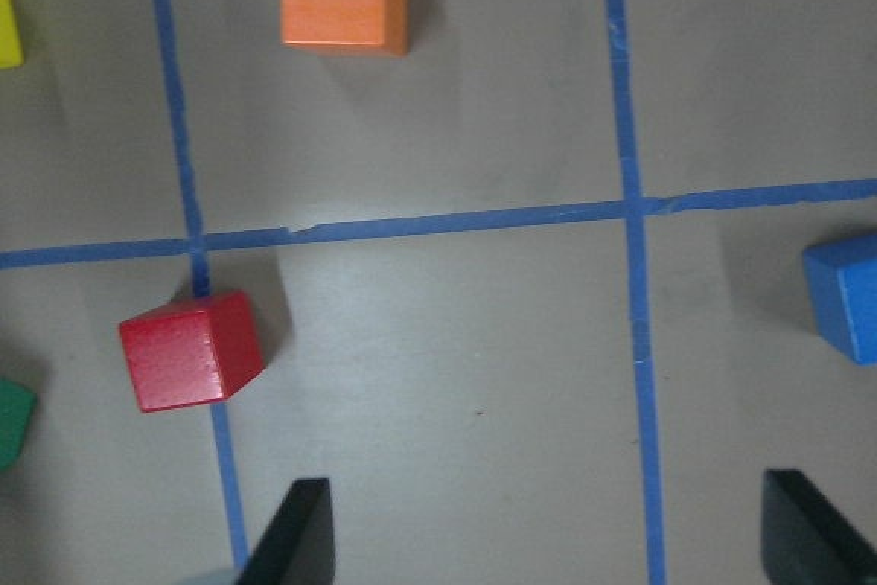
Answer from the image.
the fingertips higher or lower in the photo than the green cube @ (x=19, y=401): lower
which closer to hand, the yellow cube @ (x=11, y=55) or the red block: the red block
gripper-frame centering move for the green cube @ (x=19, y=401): left by 0.292 meters, then down by 0.064 meters
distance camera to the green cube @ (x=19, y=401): 0.414 meters
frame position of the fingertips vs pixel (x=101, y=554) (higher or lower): higher
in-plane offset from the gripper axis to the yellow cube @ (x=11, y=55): left by 0.277 meters, then up by 0.136 meters
